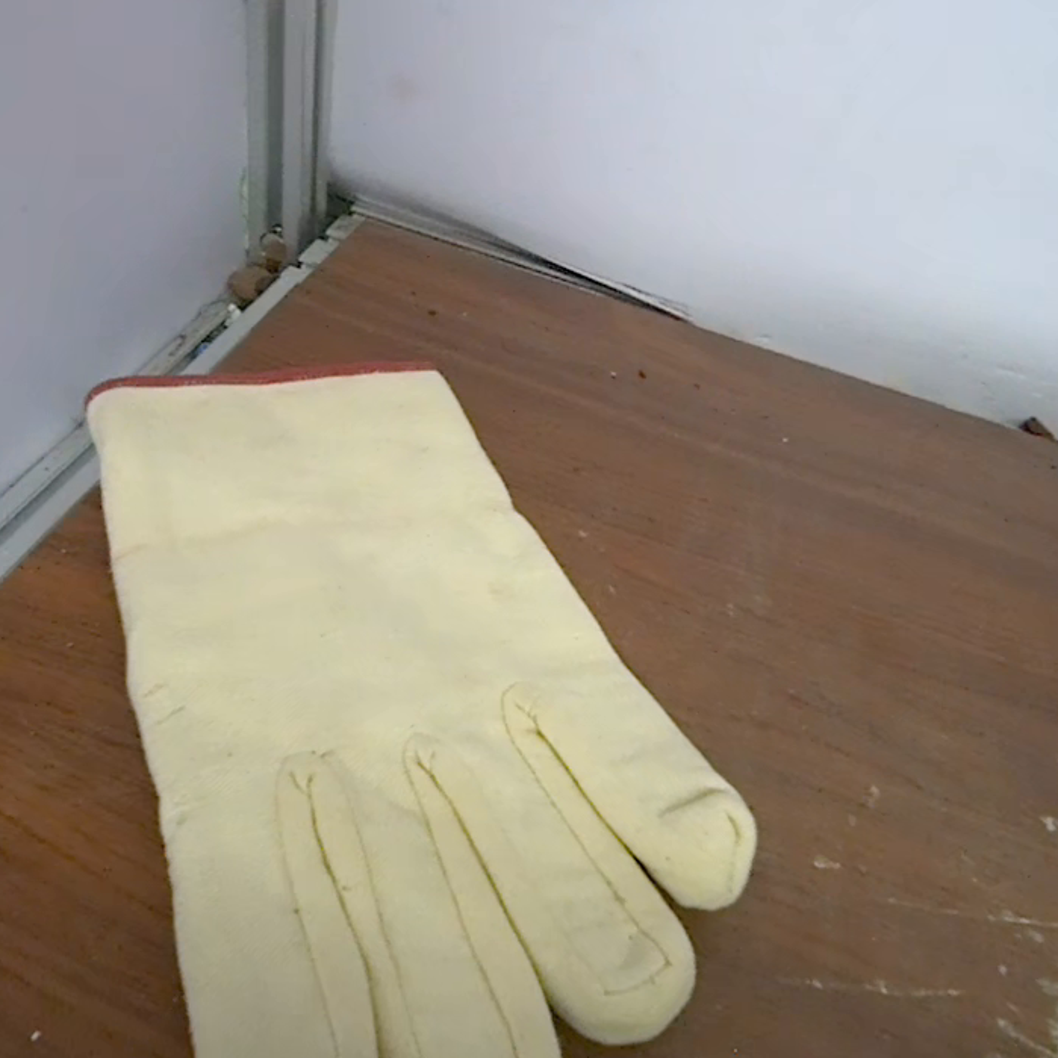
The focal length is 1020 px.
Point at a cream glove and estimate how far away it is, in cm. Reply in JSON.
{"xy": [347, 678], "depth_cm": 27.6}
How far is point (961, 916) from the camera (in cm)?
27.0
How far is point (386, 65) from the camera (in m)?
0.468
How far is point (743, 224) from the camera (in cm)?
46.1
